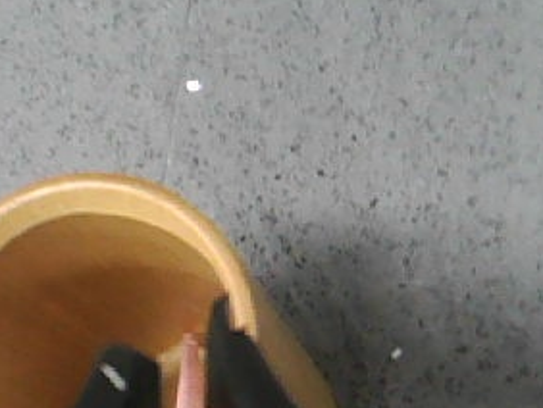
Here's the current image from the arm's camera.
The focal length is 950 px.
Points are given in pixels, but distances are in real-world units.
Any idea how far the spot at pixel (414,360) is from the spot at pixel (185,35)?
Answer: 15.7 cm
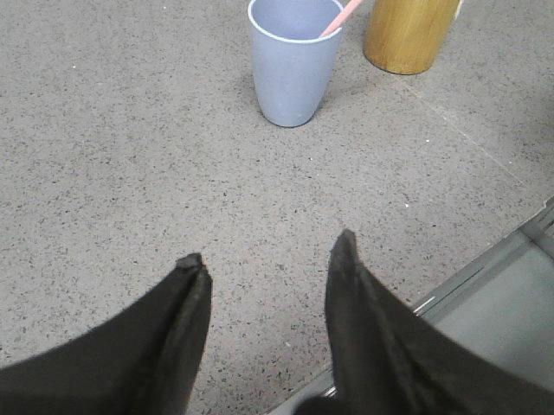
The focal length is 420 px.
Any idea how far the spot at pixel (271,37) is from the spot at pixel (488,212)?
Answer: 23.3 cm
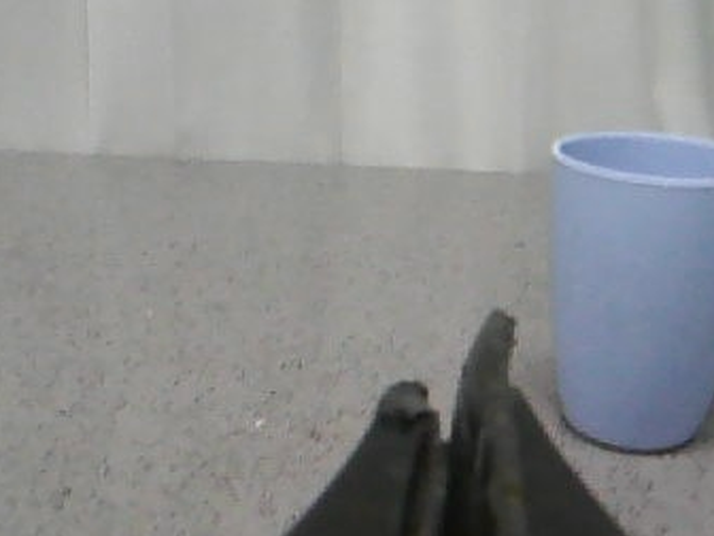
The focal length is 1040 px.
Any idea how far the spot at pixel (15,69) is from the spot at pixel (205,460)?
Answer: 49.4 cm
